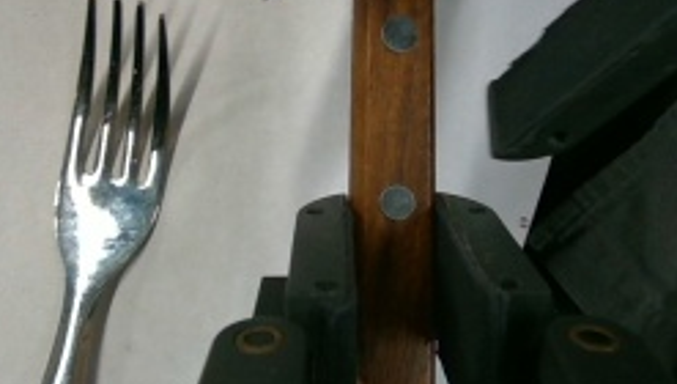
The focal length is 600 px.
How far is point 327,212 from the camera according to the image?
0.289ft

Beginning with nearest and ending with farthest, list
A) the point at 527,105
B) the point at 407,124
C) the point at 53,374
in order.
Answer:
the point at 407,124, the point at 527,105, the point at 53,374

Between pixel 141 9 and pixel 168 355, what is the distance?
0.087 meters

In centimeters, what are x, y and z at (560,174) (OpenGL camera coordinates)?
(8.7, 0.7, -23.2)

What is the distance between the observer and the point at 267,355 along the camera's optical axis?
0.062 m

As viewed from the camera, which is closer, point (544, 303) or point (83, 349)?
point (544, 303)

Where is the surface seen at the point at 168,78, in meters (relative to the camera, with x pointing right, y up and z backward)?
(-0.043, 0.029, -0.150)

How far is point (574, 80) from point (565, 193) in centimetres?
14.4

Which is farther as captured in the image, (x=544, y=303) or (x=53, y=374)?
(x=53, y=374)

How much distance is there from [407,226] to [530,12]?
10.5 cm

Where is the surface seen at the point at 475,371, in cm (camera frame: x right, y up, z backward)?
(1.6, -2.1, -6.8)

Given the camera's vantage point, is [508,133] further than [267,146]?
No

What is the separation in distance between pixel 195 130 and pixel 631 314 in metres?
0.181

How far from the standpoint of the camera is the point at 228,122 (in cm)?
15.2

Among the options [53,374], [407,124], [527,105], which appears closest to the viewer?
[407,124]

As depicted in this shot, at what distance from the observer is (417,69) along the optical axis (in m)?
0.086

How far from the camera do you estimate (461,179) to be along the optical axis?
0.160m

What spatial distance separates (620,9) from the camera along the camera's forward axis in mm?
95

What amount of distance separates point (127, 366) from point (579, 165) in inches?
6.97

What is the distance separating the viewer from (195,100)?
0.151m

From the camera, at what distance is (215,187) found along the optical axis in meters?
0.151

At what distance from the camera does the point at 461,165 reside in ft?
0.525

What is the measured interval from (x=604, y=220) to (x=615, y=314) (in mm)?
37
